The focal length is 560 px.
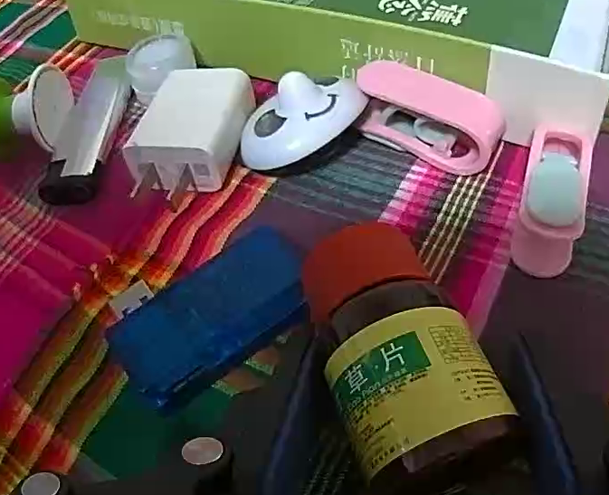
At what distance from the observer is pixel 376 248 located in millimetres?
115

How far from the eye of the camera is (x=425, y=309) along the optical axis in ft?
0.330

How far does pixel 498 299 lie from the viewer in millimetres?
137

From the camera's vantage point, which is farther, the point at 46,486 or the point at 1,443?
the point at 1,443

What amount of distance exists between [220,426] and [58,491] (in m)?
0.029

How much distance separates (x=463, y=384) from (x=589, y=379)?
0.166ft

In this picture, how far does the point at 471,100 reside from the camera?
0.513 ft

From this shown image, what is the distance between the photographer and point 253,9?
17.9 cm

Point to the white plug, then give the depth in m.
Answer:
[185, 131], 0.164 m

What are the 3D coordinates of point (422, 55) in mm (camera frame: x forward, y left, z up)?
(161, -35, 59)

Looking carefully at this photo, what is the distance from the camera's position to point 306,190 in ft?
0.555

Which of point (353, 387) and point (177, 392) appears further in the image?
point (177, 392)

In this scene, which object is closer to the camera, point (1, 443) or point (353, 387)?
point (353, 387)

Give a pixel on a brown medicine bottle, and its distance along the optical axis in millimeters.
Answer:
(416, 366), 93 millimeters

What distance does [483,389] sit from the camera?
0.090 meters

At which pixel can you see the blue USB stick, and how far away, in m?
(208, 317), 0.129 m

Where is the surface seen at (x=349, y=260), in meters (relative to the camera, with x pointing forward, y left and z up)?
(0.114, -0.009, -0.003)

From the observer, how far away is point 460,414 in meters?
0.086

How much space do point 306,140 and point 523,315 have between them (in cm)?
7.7

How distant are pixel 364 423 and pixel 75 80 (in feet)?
0.674
